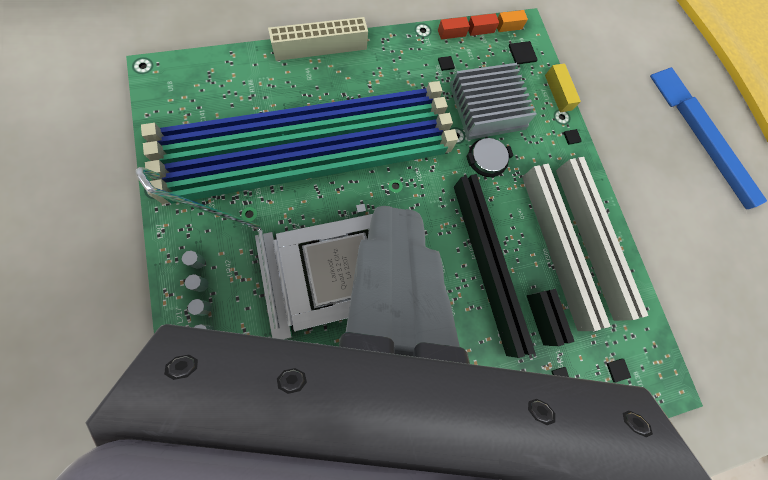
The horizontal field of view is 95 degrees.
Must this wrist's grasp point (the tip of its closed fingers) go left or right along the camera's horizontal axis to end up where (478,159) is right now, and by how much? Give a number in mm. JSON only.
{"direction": "right", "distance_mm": 47}

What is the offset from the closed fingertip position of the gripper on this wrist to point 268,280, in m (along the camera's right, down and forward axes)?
(-0.056, 0.020, 0.008)

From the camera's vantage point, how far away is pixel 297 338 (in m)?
0.162

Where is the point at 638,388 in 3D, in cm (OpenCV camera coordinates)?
(5.0, 2.9, 7.0)

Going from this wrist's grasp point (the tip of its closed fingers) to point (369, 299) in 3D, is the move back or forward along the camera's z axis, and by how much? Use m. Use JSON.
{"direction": "back", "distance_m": 0.060}

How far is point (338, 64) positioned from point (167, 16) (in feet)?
0.331

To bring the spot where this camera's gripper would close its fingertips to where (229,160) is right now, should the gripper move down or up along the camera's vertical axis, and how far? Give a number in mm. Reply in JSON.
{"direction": "up", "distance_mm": 38}

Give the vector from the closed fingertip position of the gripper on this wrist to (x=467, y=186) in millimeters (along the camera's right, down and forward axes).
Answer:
(38, -25, 23)

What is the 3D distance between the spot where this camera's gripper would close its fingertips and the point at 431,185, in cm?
5.0

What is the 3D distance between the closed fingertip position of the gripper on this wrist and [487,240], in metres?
0.049

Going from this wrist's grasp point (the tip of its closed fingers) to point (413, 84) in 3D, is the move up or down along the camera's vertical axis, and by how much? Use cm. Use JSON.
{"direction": "up", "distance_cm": 8.8}

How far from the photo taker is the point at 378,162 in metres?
0.184

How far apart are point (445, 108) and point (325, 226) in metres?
0.089

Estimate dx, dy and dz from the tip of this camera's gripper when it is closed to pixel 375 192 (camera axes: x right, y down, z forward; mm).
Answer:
(-8, -23, 31)

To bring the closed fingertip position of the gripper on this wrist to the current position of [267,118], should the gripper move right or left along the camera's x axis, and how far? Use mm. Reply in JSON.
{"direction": "left", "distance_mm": 64}

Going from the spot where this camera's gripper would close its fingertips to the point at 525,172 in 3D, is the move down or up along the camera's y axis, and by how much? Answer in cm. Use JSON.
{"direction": "up", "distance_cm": 3.6}

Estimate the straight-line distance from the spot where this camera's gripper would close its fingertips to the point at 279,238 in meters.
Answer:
0.055

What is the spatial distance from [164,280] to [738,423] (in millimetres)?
289

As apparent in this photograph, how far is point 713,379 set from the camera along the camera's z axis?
0.598ft

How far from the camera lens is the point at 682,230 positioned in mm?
202
